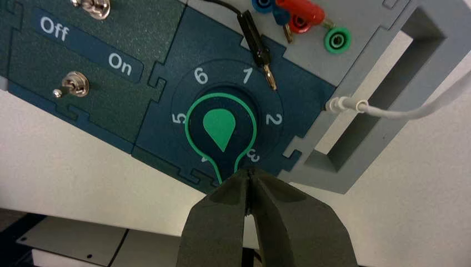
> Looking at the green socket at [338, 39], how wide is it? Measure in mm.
14 mm
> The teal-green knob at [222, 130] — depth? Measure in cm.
13 cm
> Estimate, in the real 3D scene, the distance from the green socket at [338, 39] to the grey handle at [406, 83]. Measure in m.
0.05 m
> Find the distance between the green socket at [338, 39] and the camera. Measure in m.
0.13 m
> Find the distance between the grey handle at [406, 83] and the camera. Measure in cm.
13 cm
